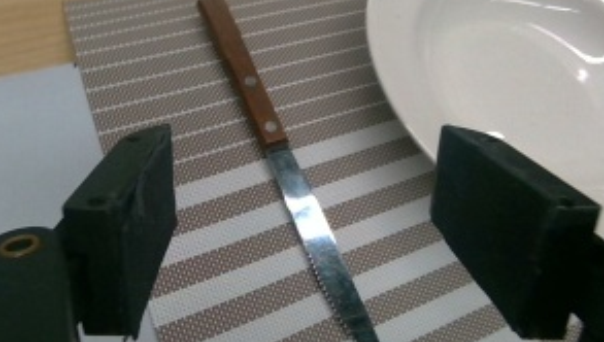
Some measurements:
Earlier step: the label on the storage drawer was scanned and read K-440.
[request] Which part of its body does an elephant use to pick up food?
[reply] Its trunk
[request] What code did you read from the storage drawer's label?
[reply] The storage drawer's label read K-440.
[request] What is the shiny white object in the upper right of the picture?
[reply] It is a white dish, like a plate or shallow bowl.
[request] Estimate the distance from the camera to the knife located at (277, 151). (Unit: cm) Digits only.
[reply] 22.0
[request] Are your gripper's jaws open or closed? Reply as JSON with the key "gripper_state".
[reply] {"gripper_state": "open"}
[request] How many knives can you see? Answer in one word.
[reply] One
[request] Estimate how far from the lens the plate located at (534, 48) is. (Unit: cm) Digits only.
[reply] 28.9
